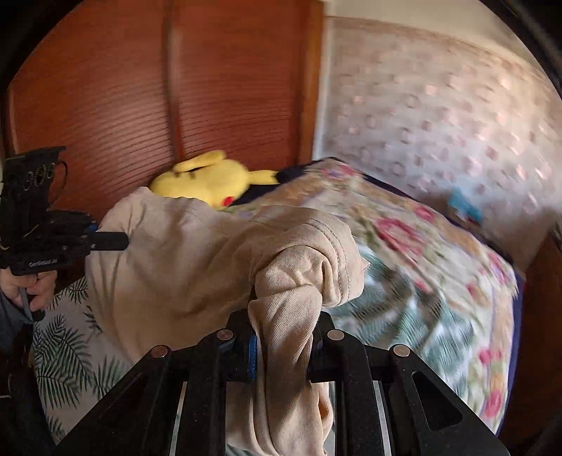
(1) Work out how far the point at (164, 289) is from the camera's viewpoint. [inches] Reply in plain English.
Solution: The range from the camera to the point at (164, 289) is 6.7 inches.
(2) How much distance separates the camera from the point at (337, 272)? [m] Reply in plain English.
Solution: The z-distance from the camera to the point at (337, 272) is 0.124 metres.
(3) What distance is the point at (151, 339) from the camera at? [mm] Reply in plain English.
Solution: The point at (151, 339) lies at roughly 150 millimetres from the camera.
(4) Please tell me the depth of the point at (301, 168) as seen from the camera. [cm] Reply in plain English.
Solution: The range from the camera to the point at (301, 168) is 121.2 centimetres.
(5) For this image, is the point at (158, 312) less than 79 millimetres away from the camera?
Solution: Nope
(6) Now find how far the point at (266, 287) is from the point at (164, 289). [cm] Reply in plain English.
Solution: A string stretched from the point at (164, 289) to the point at (266, 287) would measure 11.5 centimetres.
